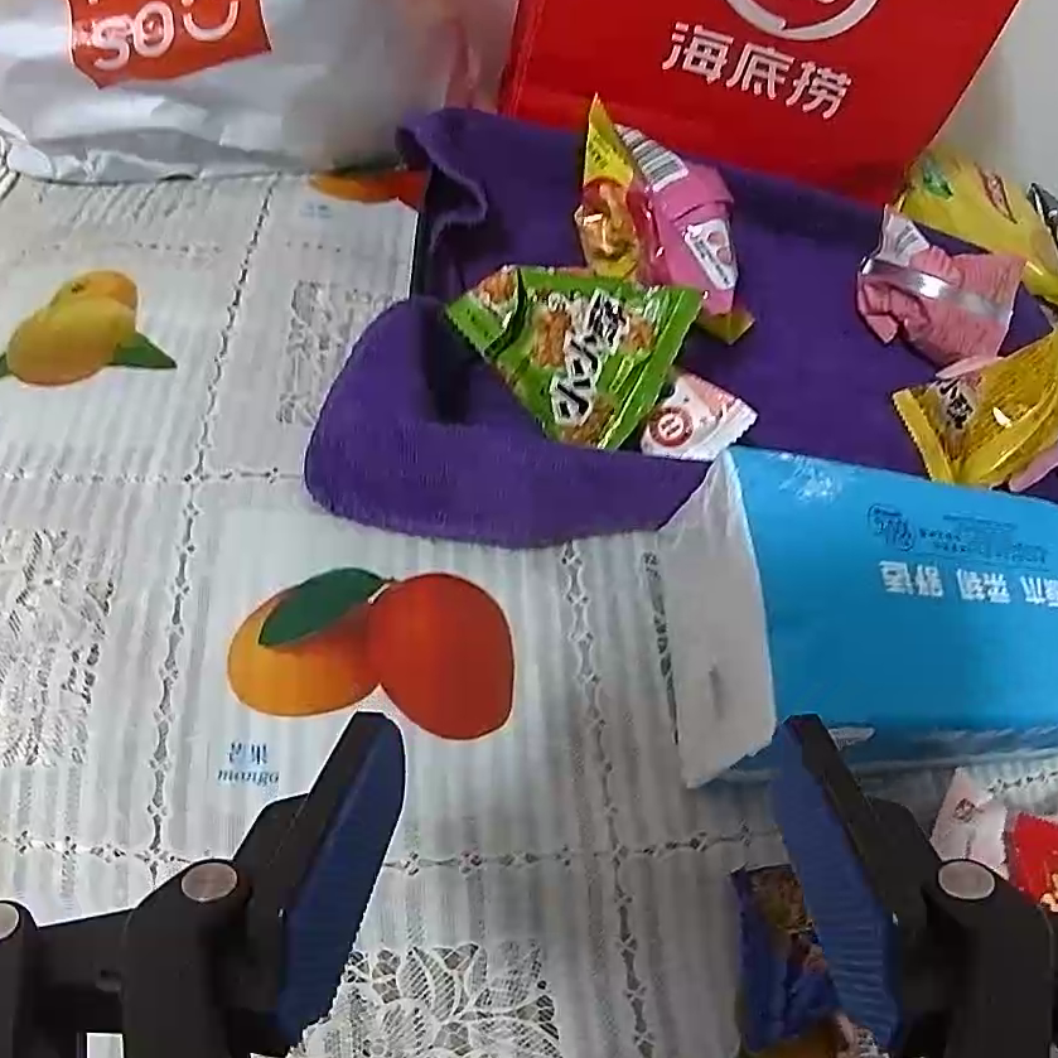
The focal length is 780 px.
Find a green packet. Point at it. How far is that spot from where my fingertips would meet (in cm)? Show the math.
Where the fingertips would meet: pixel (585, 733), depth ≈ 13.1 cm
Green packet: pixel (583, 347), depth ≈ 23.7 cm
Ahead = object depth − fingertip depth = 23.7 − 13.1 = 10.6 cm
Right of the fingertips ≈ -0.1 cm
Down from the fingertips ≈ -9.2 cm
Straight-line distance = √(ahead² + right² + down²) = √(10.6² + (-0.1)² + (-9.2)²) = 14.0 cm
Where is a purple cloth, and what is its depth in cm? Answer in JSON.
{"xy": [421, 444], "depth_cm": 21.5}
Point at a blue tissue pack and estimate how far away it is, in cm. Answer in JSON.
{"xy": [940, 621], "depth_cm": 19.5}
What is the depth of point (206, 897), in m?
0.070
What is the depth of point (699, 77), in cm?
32.8
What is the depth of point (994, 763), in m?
0.242
